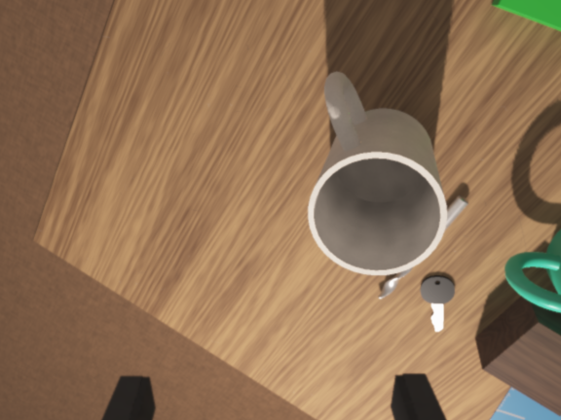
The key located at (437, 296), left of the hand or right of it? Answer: right
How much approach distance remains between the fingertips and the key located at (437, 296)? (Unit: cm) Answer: 20.4
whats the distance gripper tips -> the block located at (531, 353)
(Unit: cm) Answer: 27.4
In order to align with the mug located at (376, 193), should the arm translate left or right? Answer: right
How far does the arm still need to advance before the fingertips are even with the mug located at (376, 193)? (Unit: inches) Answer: 8.6
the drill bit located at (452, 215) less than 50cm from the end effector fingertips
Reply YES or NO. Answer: YES
